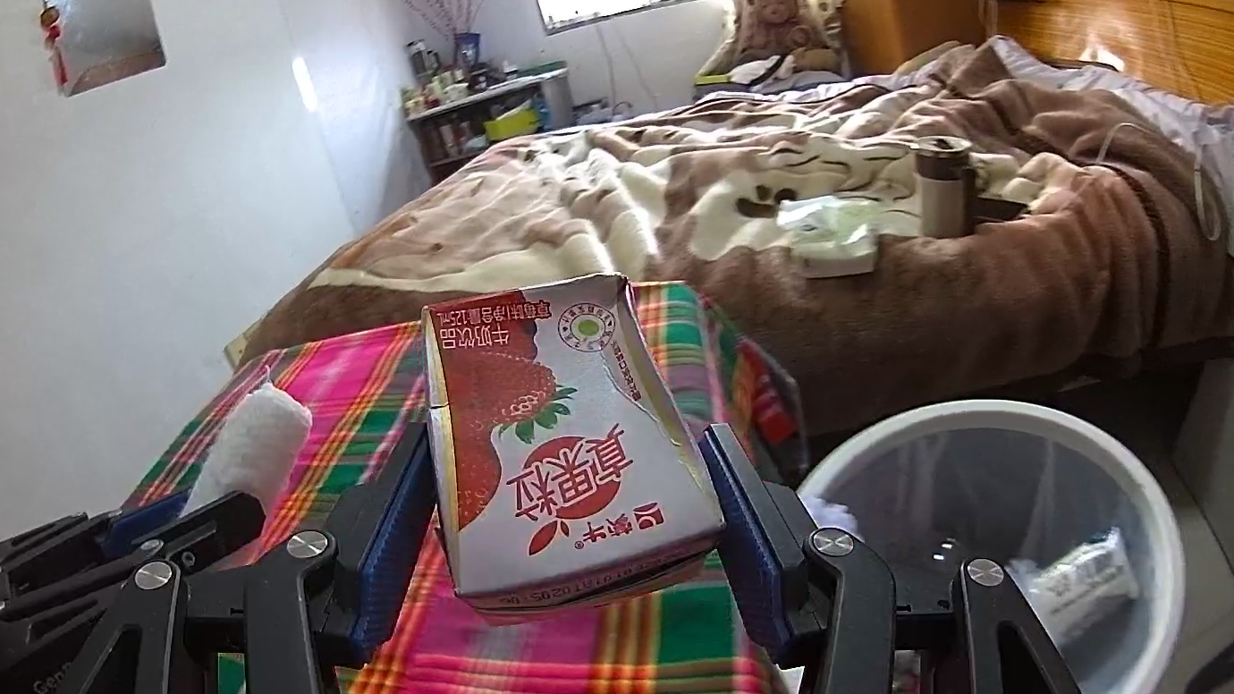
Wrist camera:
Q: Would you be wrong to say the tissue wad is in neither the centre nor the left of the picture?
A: Yes
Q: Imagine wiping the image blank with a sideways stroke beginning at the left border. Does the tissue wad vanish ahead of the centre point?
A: Yes
